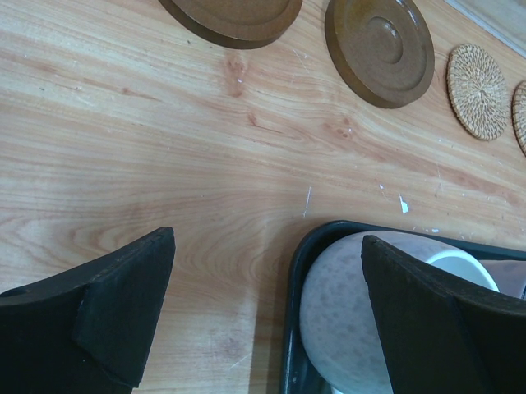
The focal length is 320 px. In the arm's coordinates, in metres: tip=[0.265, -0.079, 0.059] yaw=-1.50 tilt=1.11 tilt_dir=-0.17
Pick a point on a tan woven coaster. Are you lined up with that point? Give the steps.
Tan woven coaster: at (475, 78)
Going straight down, the gripper lands at: (231, 243)
Gap right in the image ≈ 0.242 m
Gap up in the image ≈ 0.173 m
Image right, in the arm's axes = (cos(yaw), sin(yaw)) = (cos(-1.50), sin(-1.50)) = (0.071, -0.997)
Image up, in the arm's axes = (-sin(yaw), cos(yaw)) = (0.997, 0.071)
Move = gap right × image right + gap up × image up = 0.242 × (0.071, -0.997) + 0.173 × (0.997, 0.071) = (0.190, -0.229) m
Goal = tip + move = (0.265, -0.079) + (0.190, -0.229) = (0.455, -0.308) m
Distance to move = √(0.190² + (-0.229)²) = 0.298 m
Lined up (within 0.02 m)? 0.298 ≥ 0.02, so no
